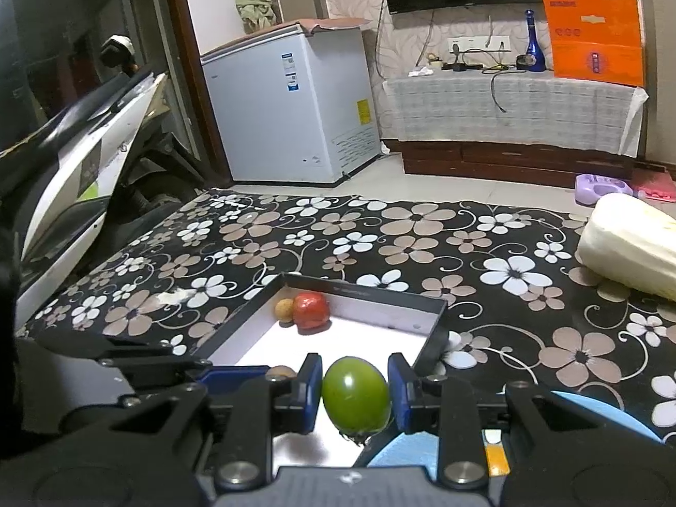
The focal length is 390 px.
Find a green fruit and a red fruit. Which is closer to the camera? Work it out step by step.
Green fruit: pixel (353, 389), depth ≈ 12.5 cm
Red fruit: pixel (310, 310), depth ≈ 34.1 cm
Depths: 12.5 < 34.1
Closer to the camera: green fruit
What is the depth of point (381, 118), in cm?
221.7
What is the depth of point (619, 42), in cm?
102.3
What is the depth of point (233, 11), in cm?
202.2
